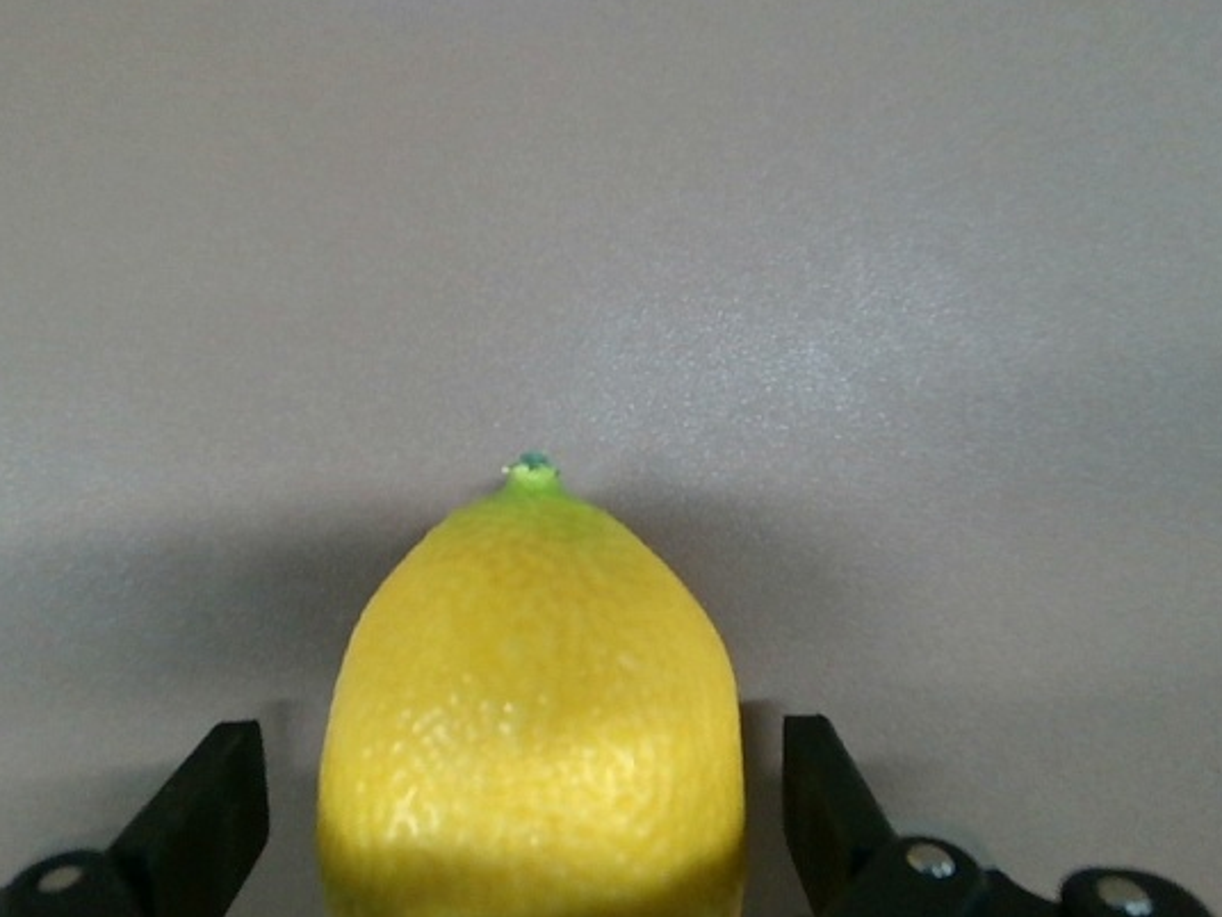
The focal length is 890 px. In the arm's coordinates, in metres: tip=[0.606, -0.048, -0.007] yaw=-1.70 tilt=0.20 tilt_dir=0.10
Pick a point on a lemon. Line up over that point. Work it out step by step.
Lemon: pixel (530, 763)
Spot straight below the gripper: (526, 733)
Offset right in the image ≈ 0.007 m
Offset up in the image ≈ 0.014 m (measured in the arm's xy plane; from this camera angle, the point appears below the landing spot)
Image right, in the arm's axes = (cos(yaw), sin(yaw)) = (cos(-1.70), sin(-1.70)) = (-0.129, -0.992)
Image up, in the arm's axes = (-sin(yaw), cos(yaw)) = (0.992, -0.129)
Move = offset right · image right + offset up · image up = 0.007 · (-0.129, -0.992) + 0.014 · (0.992, -0.129) = (0.013, -0.009) m
Goal = tip + move = (0.606, -0.048) + (0.013, -0.009) = (0.619, -0.057) m
Distance to move = √(0.013² + (-0.009)²) = 0.016 m
Lined up to begin with (within 0.02 m)? 0.016 < 0.02, so yes
